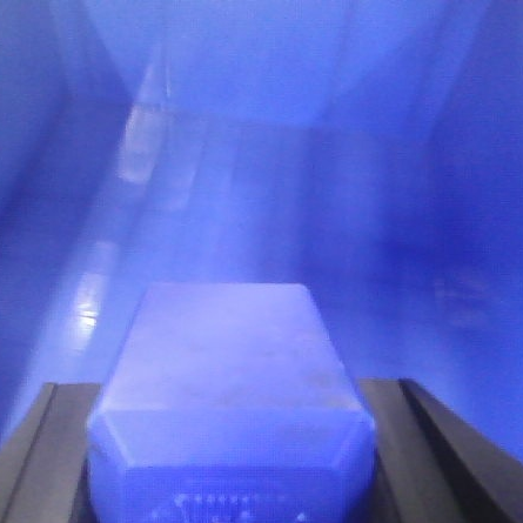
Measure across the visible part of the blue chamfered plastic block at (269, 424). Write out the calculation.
True span ≈ 4.0 cm
Endpoints: (88, 424), (373, 424)
Apparent span = 373 − 88 = 285 px
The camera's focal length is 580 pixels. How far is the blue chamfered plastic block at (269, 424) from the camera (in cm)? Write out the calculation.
Distance from the camera = focal length × true span / apparent span = 580 × 4.0 / 285 = 8.1 cm
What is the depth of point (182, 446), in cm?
7.7
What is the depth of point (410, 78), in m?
0.468
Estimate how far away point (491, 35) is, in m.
0.393
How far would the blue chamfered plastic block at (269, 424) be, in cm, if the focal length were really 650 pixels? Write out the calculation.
Distance from the camera = focal length × true span / apparent span = 650 × 4.0 / 285 = 9.1 cm
